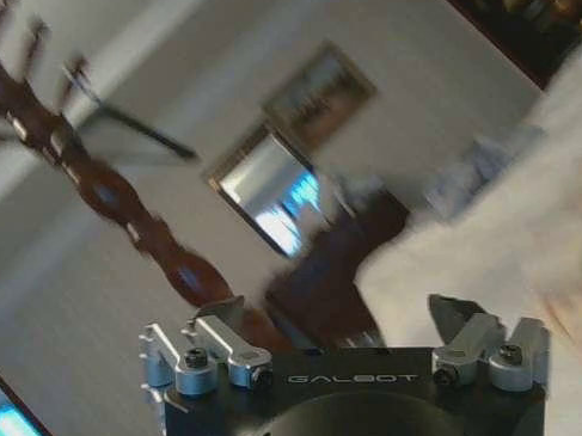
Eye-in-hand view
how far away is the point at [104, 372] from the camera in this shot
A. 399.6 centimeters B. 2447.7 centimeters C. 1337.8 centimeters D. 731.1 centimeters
A.
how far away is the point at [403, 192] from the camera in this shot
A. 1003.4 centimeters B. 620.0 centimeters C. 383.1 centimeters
C.
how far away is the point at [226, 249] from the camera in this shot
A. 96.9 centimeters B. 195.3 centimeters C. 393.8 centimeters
C.
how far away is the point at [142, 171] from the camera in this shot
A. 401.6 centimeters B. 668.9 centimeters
A.
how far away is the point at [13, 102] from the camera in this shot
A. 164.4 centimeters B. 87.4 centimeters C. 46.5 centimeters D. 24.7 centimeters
B.
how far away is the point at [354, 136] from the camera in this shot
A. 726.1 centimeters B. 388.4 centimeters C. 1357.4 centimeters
B.
